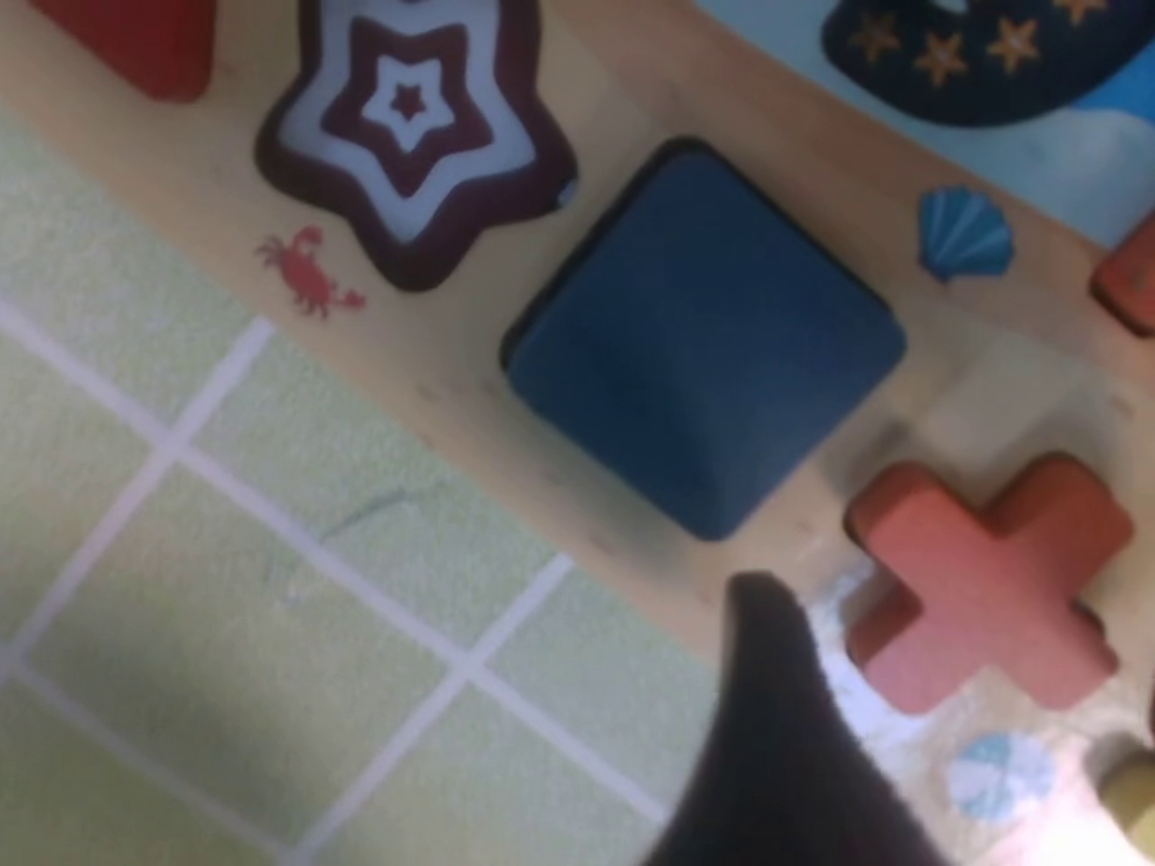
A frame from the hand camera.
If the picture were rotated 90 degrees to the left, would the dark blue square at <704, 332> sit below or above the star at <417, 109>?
above

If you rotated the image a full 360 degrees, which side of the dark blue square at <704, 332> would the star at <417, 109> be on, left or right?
left

